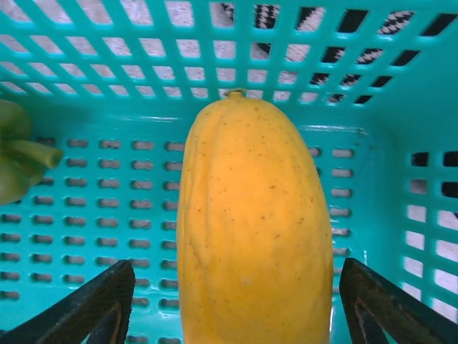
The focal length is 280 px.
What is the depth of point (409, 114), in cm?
11.0
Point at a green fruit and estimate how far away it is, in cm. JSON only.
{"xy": [14, 161], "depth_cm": 10.5}
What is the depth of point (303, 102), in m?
0.119
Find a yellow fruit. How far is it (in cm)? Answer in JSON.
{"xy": [253, 229], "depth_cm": 7.4}
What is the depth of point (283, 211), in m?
0.076
